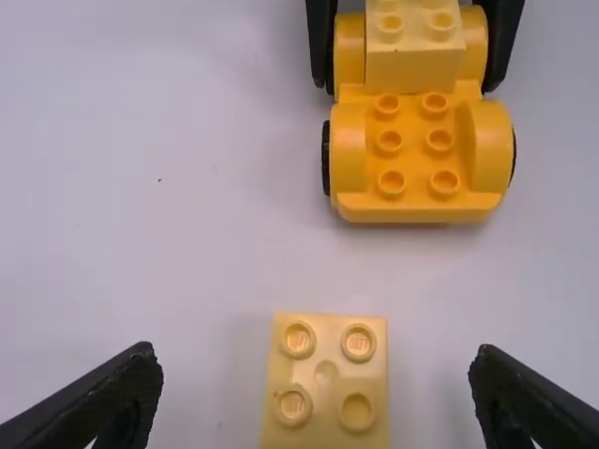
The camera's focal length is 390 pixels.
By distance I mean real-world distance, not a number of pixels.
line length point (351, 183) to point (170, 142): 8.7 cm
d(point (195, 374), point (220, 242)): 4.6 cm
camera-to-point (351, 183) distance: 12.3 cm
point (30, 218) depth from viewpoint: 15.9 cm
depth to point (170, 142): 16.8 cm
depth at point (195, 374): 12.4 cm
